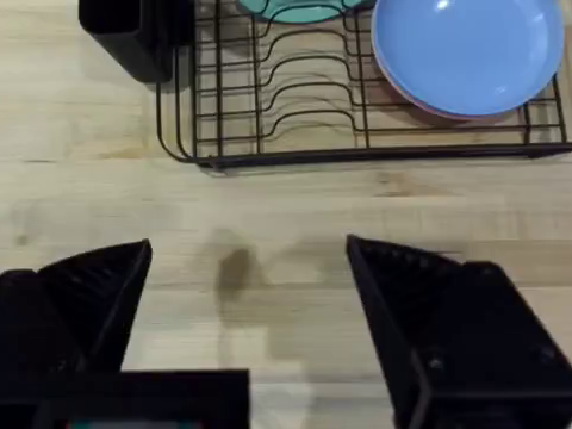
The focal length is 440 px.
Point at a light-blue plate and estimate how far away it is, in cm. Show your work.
Location: (470, 54)
Edge pixels: (375, 60), (560, 60)
Size in the image = 560 - 375 = 185 px
Physical size ≈ 17.0 cm
Depth = focal length · physical size / size in the image = 440 · 17.0 / 185 = 40.4 cm
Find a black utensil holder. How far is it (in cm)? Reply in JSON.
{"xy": [136, 35], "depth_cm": 34.5}
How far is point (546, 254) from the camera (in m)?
0.428
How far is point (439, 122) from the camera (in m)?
0.453
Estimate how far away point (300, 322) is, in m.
0.427
